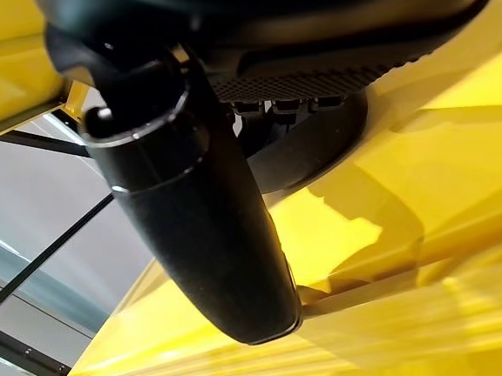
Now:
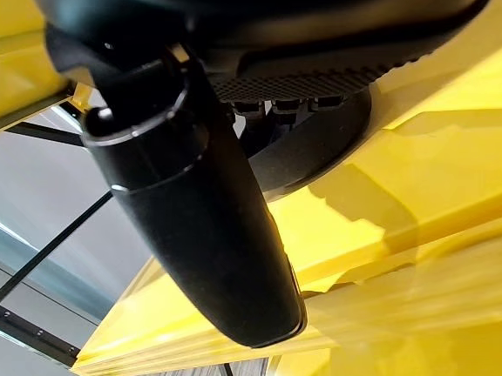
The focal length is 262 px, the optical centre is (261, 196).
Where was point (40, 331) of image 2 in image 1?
[28, 349]
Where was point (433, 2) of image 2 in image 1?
on the gripper
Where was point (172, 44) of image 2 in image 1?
on the gripper
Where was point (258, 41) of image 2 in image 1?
on the gripper
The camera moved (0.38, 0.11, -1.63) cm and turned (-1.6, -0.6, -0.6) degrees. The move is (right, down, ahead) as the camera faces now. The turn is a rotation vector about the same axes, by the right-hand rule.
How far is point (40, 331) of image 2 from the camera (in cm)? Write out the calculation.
In image 1: (28, 349)
Lens distortion: small
Without the rotation = (28, 349) rotated by (1.6, 0.6, 0.6) degrees = (35, 336)
Shift in x = 35 - 40 = -5 px, too small to triangulate
Depth by eye ≈ 48.0 cm
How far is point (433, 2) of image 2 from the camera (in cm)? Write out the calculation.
In image 1: it moves with the camera, so can't triangulate
Depth by eye ≈ 4.2 cm
